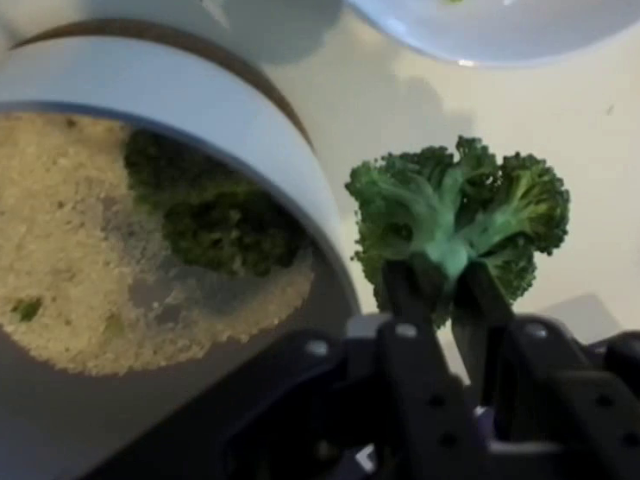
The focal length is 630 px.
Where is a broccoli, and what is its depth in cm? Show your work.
Location: (233, 234)
Edge pixels: (127, 169), (291, 263)
Size in the image = sqrt((291 - 127)^2 + (263 - 169)^2) = 189 px
Actual size ≈ 8.6 cm
Depth = focal length * actual size / size in the image = 630 * 8.6 / 189 = 28.7 cm
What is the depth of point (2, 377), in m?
0.314
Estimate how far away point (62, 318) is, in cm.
33.5
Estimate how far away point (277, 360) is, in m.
0.116
